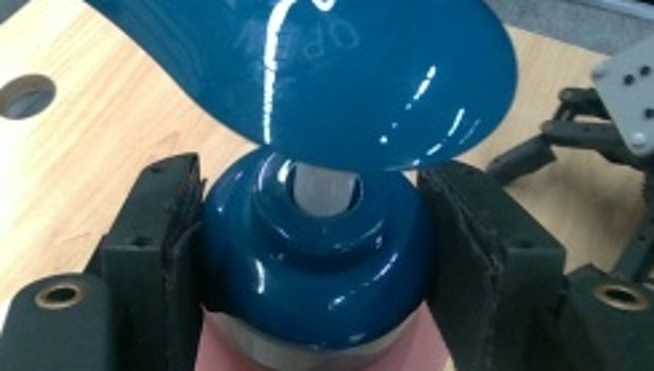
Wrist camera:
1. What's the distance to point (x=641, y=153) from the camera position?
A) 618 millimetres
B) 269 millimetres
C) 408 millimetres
B)
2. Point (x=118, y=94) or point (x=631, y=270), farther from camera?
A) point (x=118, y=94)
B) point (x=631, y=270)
A)
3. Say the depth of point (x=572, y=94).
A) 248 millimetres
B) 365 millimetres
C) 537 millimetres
B)
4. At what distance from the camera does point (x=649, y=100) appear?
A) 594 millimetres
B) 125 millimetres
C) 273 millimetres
C)
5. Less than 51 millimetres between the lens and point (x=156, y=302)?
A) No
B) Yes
A)
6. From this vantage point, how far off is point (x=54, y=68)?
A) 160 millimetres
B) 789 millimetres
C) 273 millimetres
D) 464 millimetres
D)
